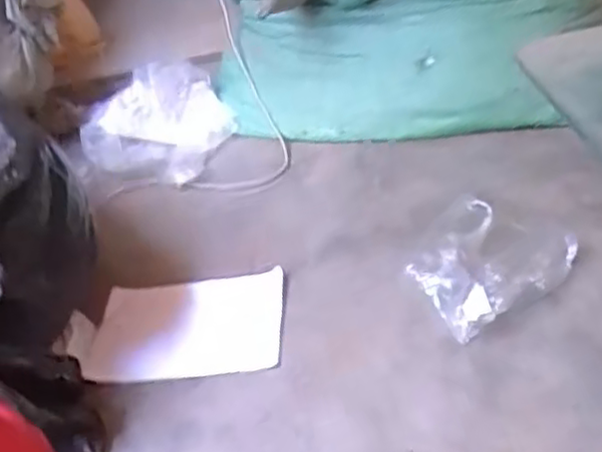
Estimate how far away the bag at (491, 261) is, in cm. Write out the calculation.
Edge pixels: (446, 326), (571, 232)
Physical span ≈ 23.9 cm
Span in the image = √((571 - 446)² + (326 - 232)²) = 156 px
Focal length ≈ 690 px
Depth = focal length · physical span / span in the image = 690 · 23.9 / 156 = 105.7 cm
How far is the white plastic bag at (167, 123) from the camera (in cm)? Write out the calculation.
Edge pixels: (104, 171), (205, 71)
Physical span ≈ 31.4 cm
Span in the image = √((205 - 104)² + (171 - 71)²) = 142 px
Depth = focal length · physical span / span in the image = 690 · 31.4 / 142 = 152.6 cm
